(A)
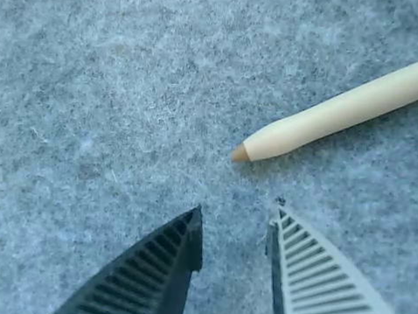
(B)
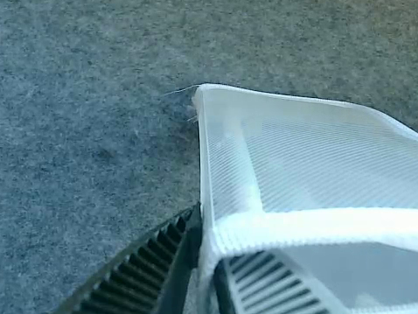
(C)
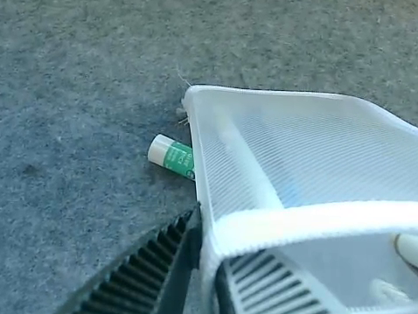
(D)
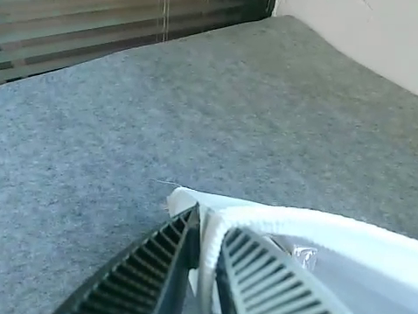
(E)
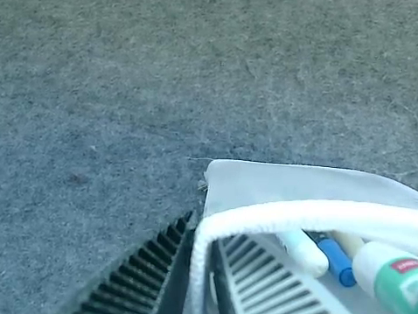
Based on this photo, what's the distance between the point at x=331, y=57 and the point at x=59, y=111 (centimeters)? 21.7 centimeters
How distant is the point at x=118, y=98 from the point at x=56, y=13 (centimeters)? 10.9 centimeters
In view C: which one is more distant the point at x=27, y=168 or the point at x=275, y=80 the point at x=275, y=80
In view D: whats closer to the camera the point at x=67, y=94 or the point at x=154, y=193 the point at x=154, y=193
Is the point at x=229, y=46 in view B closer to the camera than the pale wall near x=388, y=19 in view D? yes
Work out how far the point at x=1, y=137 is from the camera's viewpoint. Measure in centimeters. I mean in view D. 41.6 centimeters
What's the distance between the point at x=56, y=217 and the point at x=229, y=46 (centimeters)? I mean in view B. 21.1 centimeters
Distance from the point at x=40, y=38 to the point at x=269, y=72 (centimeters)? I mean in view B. 20.1 centimeters
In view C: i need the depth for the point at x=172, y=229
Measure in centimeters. 12.5 centimeters
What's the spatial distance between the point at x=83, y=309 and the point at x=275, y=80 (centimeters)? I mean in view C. 26.6 centimeters
